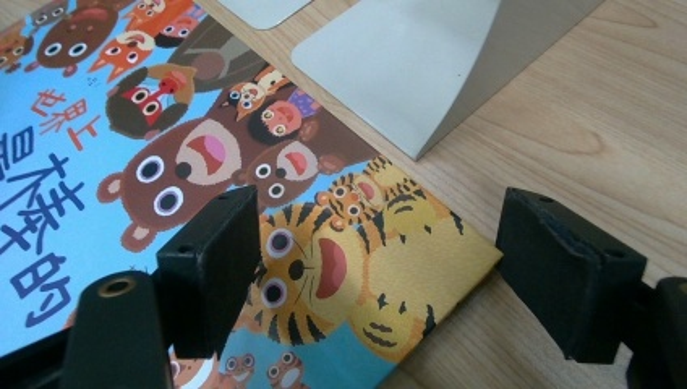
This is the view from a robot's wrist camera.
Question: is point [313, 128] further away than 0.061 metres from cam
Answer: Yes

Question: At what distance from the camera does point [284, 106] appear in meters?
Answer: About 0.137 metres

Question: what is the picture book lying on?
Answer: a light wooden surface

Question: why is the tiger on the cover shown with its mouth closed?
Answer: it isn't, the tiger's mouth is wide open.

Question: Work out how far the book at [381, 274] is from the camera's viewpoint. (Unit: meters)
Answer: About 0.101 metres

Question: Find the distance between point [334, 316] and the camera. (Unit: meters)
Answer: About 0.098 metres

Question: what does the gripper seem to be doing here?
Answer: it looks like it's reaching to grab the corner of a children's book.

